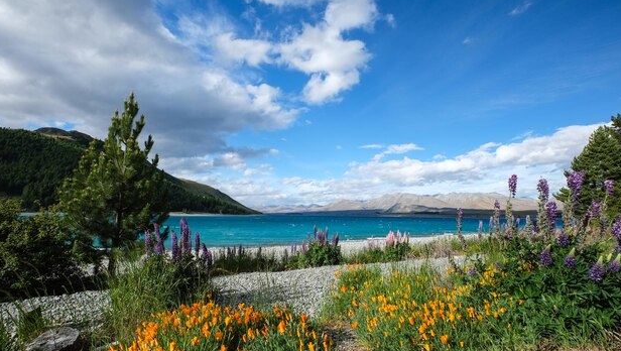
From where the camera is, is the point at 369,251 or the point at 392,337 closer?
the point at 392,337

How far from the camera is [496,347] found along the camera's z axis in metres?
3.97

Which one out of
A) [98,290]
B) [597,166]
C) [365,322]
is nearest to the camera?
[365,322]

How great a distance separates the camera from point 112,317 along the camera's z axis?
5.66 m

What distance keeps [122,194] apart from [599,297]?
1146 cm

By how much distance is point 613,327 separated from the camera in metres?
3.89

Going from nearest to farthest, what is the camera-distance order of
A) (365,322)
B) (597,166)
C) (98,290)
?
(365,322) → (98,290) → (597,166)

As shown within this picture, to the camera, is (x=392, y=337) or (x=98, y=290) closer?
(x=392, y=337)

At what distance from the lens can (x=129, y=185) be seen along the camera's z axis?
35.4ft

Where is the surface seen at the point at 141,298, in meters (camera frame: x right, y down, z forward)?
(-2.84, 2.06, 5.85)

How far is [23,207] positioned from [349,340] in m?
10.1

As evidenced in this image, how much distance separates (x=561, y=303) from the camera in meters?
3.88

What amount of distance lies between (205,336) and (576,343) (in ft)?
13.9

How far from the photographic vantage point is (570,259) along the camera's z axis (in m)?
3.99

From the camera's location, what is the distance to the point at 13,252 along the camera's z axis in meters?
8.32

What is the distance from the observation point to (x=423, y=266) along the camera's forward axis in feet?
25.2

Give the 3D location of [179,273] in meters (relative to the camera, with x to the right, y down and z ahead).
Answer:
(-2.77, 2.09, 7.38)

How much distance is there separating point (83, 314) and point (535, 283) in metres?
7.70

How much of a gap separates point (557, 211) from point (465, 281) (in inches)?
69.0

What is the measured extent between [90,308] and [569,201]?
8.60 m

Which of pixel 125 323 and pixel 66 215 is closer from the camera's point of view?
pixel 125 323

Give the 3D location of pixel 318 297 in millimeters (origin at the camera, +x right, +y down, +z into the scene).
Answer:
(176, 2817, 8050)

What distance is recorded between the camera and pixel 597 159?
3116 centimetres
